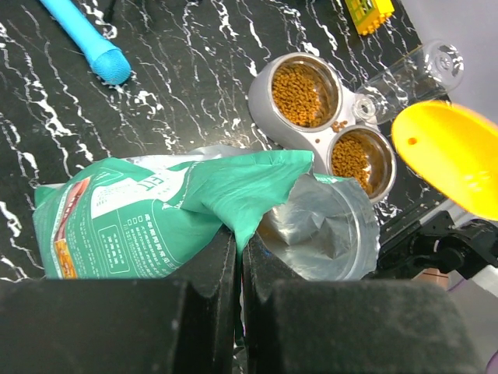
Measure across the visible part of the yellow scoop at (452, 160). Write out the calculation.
Real span ≈ 6.1 cm
Endpoints: (435, 186), (482, 116)
Span in pixels = sqrt((482 - 435)^2 + (186 - 116)^2) = 84 px
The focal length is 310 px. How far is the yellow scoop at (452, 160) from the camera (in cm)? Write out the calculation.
Depth = focal length * real span / span in pixels = 310 * 6.1 / 84 = 22.5 cm
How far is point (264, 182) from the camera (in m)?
0.156
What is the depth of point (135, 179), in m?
0.183
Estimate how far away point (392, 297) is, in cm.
3.3
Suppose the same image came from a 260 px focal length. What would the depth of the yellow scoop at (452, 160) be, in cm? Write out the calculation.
Depth = focal length * real span / span in pixels = 260 * 6.1 / 84 = 18.9 cm
